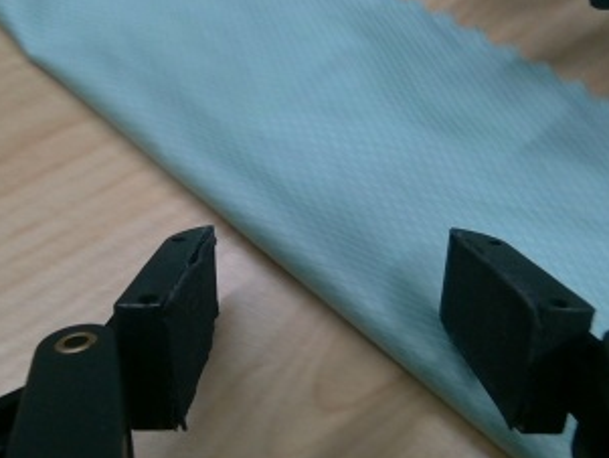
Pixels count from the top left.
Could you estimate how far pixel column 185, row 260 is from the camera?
76 millimetres

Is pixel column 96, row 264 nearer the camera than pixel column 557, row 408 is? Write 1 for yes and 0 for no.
0

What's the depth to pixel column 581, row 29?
176 millimetres

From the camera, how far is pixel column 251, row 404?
99 millimetres

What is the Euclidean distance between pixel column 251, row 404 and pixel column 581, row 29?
186 millimetres

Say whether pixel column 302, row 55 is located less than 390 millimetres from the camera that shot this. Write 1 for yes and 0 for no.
1

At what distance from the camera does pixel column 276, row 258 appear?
117 millimetres

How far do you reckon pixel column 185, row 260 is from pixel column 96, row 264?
51 millimetres

